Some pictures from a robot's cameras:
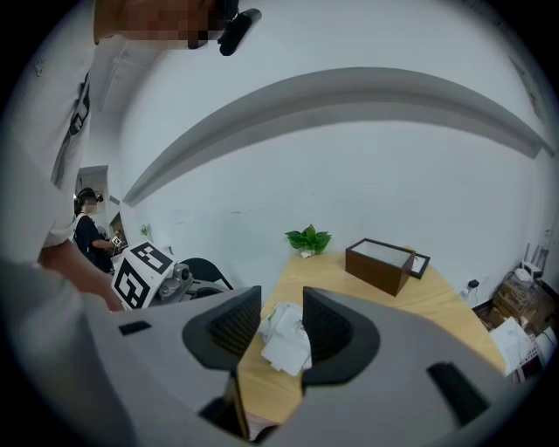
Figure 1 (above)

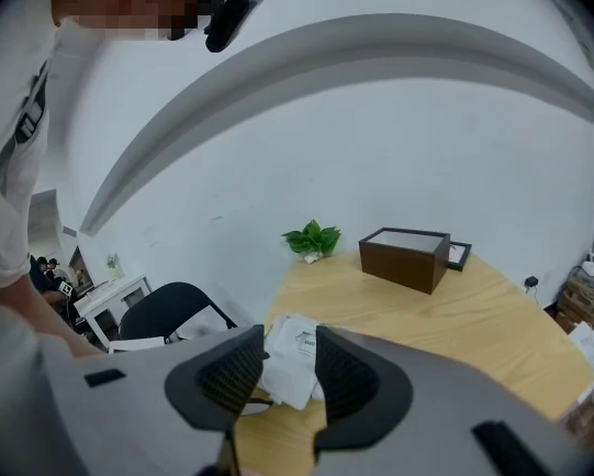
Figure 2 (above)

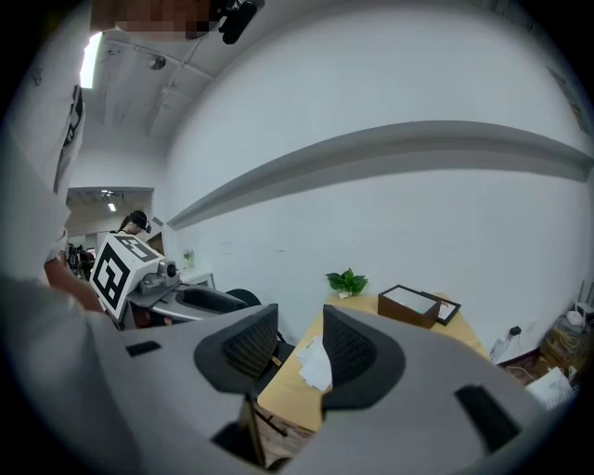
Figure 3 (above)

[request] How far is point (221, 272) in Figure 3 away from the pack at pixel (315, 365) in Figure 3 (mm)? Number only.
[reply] 1320
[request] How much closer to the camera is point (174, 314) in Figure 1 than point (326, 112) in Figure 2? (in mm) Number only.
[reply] 457
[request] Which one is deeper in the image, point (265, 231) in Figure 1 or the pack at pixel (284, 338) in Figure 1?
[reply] point (265, 231) in Figure 1
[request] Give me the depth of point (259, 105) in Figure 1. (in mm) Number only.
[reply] 497
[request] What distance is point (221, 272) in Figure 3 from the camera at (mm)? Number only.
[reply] 1312
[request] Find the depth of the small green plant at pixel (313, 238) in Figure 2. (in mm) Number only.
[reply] 593
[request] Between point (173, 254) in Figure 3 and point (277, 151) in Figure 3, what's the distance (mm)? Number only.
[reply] 2598
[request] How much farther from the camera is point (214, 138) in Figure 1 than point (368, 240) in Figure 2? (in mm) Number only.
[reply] 226
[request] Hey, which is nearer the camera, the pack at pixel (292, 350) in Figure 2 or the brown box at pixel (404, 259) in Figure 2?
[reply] pack
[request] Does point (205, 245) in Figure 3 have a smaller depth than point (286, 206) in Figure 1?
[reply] no
